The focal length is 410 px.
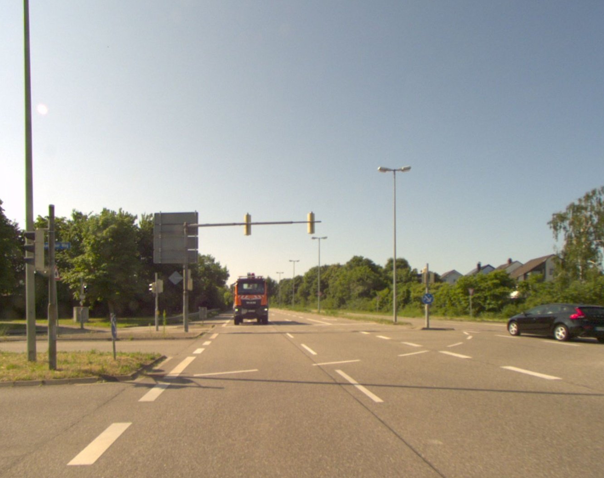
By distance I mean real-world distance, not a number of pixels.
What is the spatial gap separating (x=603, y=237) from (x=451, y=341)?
37.4 m

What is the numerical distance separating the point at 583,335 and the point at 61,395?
53.3 feet

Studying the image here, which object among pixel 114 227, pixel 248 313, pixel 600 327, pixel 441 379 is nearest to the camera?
pixel 441 379

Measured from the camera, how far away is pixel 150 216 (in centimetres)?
4861

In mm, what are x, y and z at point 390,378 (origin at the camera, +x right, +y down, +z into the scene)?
(1791, 2923, 8584)

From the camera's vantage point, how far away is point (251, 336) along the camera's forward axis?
19.9 metres

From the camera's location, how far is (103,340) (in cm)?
1743

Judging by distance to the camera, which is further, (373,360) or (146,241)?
(146,241)

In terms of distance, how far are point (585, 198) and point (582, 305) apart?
1512cm

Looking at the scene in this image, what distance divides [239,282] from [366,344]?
15.0 m

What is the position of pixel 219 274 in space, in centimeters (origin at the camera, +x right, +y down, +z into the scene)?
(-1548, 649, 7448)

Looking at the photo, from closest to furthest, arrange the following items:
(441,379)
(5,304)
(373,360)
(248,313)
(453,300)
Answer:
(441,379), (373,360), (248,313), (5,304), (453,300)

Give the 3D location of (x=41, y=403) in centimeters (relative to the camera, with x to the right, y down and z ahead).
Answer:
(-448, 276, 622)

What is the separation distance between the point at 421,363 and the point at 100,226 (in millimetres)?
32111

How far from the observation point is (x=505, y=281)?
154 ft

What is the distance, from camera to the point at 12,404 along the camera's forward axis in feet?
19.9

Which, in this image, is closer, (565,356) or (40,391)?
(40,391)

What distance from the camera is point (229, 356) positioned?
40.7ft

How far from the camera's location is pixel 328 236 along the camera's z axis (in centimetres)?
5758

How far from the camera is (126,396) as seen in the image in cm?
688

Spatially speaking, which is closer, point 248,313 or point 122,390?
point 122,390

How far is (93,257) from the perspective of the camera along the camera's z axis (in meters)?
34.4

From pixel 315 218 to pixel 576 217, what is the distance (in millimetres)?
34044
